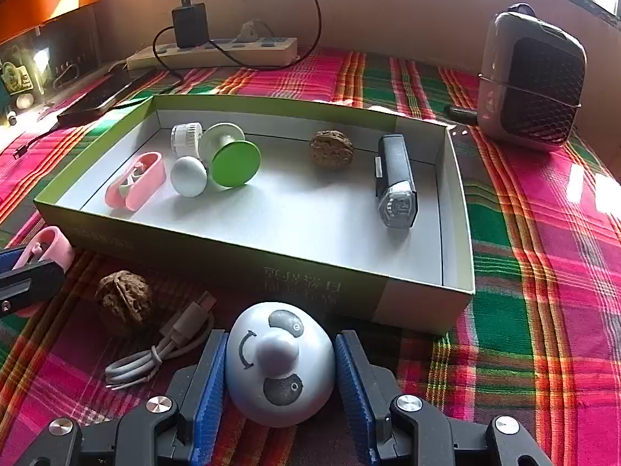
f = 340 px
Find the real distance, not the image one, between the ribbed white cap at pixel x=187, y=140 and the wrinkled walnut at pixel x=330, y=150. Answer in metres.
They're about 0.099 metres apart.
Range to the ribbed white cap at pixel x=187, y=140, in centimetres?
I'd estimate 22.0 centimetres.
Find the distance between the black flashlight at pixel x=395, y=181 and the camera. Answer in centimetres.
Close to 17.6 centimetres.
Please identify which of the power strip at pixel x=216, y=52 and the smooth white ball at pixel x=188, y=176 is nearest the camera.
The smooth white ball is in front.
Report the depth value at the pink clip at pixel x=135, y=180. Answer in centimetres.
Estimated at 20.8 centimetres.
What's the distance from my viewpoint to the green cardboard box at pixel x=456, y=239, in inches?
About 6.0 inches from the camera.
